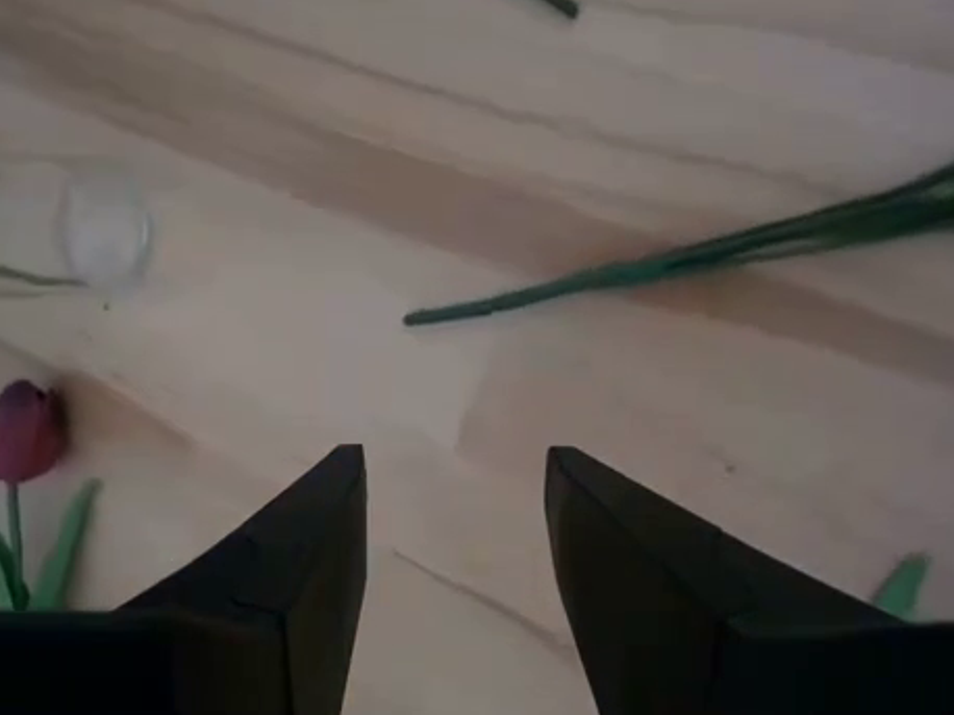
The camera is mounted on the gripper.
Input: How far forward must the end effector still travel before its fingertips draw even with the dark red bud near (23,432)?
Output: 16.2 centimeters.
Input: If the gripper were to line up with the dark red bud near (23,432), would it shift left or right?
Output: Left.
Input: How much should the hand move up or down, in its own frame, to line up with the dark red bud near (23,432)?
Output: Down: 7.7 centimeters.
